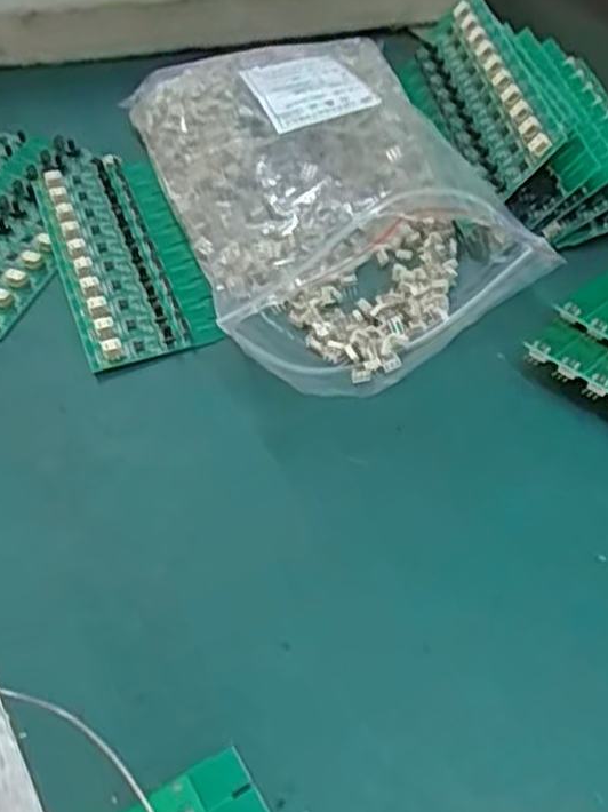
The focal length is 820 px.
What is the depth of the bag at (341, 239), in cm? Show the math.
Opposite edges: (172, 66), (399, 381)
Actual size ≈ 18.9 cm
Size in pixels = sqrt((399 - 172)^2 + (381 - 66)^2) = 388 px
Depth = focal length * actual size / size in pixels = 820 * 18.9 / 388 = 39.9 cm
